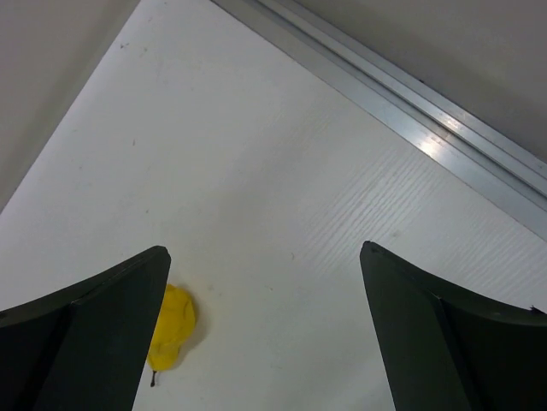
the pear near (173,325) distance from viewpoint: 305 millimetres
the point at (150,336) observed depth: 128 millimetres
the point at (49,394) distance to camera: 73 millimetres
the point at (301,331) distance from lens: 300 millimetres
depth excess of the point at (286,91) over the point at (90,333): 254 millimetres
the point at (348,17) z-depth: 318 millimetres
